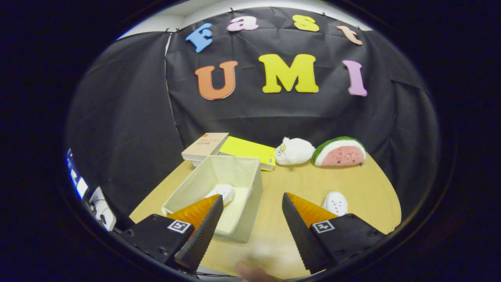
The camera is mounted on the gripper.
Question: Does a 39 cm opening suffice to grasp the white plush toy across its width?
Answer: Yes.

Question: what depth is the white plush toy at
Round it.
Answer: The distance from the camera to the white plush toy is 56 cm.

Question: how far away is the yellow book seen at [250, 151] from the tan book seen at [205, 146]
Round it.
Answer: Straight-line distance, the tan book seen at [205, 146] to the yellow book seen at [250, 151]: 23 cm.

